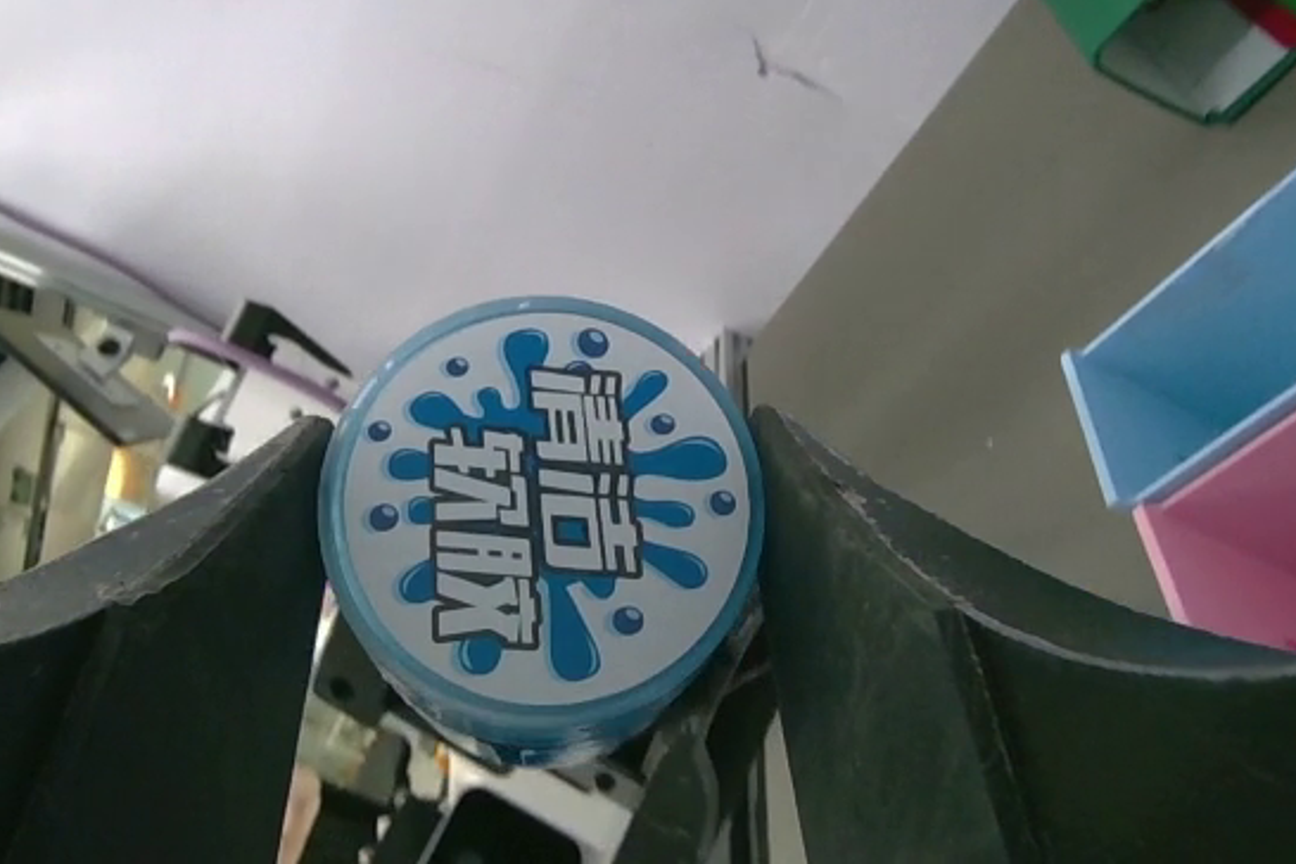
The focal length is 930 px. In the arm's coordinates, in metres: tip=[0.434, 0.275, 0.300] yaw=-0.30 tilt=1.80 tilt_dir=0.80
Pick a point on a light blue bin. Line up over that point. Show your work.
Light blue bin: pixel (1218, 354)
Where the gripper would land: right of the picture
Gap right in the picture ≈ 0.059 m (measured parallel to the ground, though from here the point appears left of the landing spot)
Gap up in the picture ≈ 0.169 m
Picture right, in the arm's axes = (cos(yaw), sin(yaw)) = (cos(-0.30), sin(-0.30)) = (0.955, -0.296)
Picture up, in the arm's axes = (-sin(yaw), cos(yaw)) = (0.296, 0.955)
Move = gap right * picture right + gap up * picture up = 0.059 * (0.955, -0.296) + 0.169 * (0.296, 0.955) = (0.106, 0.144) m
Goal = tip + move = (0.434, 0.275) + (0.106, 0.144) = (0.540, 0.419) m
Length of the move = sqrt(0.106^2 + 0.144^2) = 0.179 m
Already lined up (within 0.02 m)? 0.179 >= 0.02, so no
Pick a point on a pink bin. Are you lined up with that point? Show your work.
Pink bin: pixel (1235, 542)
Where the gripper would land: right of the picture
Gap right in the picture ≈ 0.014 m (measured parallel to the ground, though from here the point appears left of the landing spot)
Gap up in the picture ≈ 0.106 m
Picture right, in the arm's axes = (cos(yaw), sin(yaw)) = (cos(-0.30), sin(-0.30)) = (0.955, -0.296)
Picture up, in the arm's axes = (-sin(yaw), cos(yaw)) = (0.296, 0.955)
Move = gap right * picture right + gap up * picture up = 0.014 * (0.955, -0.296) + 0.106 * (0.296, 0.955) = (0.045, 0.097) m
Goal = tip + move = (0.434, 0.275) + (0.045, 0.097) = (0.479, 0.372) m
Length of the move = sqrt(0.045^2 + 0.097^2) = 0.107 m
Lined up (within 0.02 m)? 0.107 >= 0.02, so no
